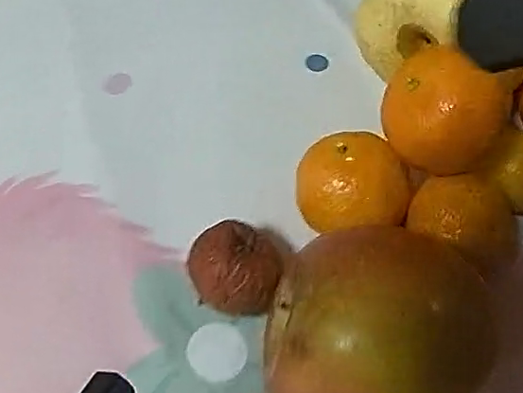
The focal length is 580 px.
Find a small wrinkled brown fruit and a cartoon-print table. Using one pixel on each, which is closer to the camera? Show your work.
Small wrinkled brown fruit: at (234, 268), depth ≈ 18.6 cm
Cartoon-print table: at (54, 115), depth ≈ 23.5 cm
Compare the depths: 18.6 < 23.5
Closer to the camera: small wrinkled brown fruit
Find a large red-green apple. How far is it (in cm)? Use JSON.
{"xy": [381, 332], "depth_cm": 13.9}
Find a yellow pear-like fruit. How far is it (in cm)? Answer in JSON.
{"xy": [419, 10], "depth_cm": 20.3}
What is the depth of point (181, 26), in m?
0.26
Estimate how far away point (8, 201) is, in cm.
21.5
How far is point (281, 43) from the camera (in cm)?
26.3
